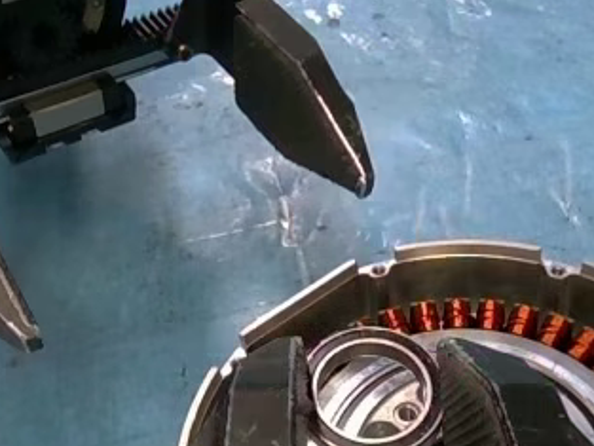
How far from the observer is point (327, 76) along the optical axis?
6.60 inches

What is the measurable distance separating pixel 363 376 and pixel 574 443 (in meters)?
0.056

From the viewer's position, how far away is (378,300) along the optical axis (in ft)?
0.468

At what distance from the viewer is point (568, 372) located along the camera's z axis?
12.4 centimetres

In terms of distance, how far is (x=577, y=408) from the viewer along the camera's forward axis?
0.120m

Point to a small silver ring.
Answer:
(355, 407)

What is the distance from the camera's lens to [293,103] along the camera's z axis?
17.2 cm

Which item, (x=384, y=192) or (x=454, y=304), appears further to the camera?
(x=384, y=192)

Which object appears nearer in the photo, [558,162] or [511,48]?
[558,162]

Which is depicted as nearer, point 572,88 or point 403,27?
point 572,88

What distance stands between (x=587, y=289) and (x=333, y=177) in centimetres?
5.8

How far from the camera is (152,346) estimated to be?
0.184m

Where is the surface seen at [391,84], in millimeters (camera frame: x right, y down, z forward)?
(32, -46, 262)

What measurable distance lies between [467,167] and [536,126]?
0.029 m

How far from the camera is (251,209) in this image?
0.220m

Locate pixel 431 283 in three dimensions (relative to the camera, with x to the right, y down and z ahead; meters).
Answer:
(0.026, 0.012, 0.144)

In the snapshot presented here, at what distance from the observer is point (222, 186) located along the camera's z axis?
0.229 metres

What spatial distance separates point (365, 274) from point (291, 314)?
16 mm
